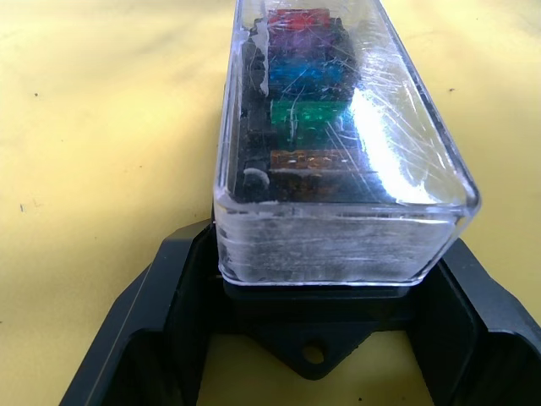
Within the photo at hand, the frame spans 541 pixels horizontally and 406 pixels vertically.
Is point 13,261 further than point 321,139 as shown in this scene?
Yes

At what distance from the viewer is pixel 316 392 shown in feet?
0.263

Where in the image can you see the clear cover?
[397,110]

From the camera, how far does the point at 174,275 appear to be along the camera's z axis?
6.2 centimetres

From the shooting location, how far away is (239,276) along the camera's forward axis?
0.065 metres

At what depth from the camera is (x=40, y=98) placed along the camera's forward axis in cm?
14.9

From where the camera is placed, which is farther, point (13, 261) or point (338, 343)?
point (13, 261)

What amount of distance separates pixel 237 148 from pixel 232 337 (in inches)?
1.84

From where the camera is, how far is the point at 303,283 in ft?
0.218

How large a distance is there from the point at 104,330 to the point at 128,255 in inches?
1.76

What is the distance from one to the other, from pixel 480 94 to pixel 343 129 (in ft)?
0.390

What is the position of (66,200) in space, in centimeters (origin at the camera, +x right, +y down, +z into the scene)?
(-6.8, 0.0, 11.3)

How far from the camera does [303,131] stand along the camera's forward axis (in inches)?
2.58

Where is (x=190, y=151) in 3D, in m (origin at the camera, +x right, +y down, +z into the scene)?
(-0.030, -0.019, 0.126)

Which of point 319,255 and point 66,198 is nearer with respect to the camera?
point 319,255

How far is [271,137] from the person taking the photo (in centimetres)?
6.4

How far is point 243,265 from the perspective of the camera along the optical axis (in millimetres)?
62
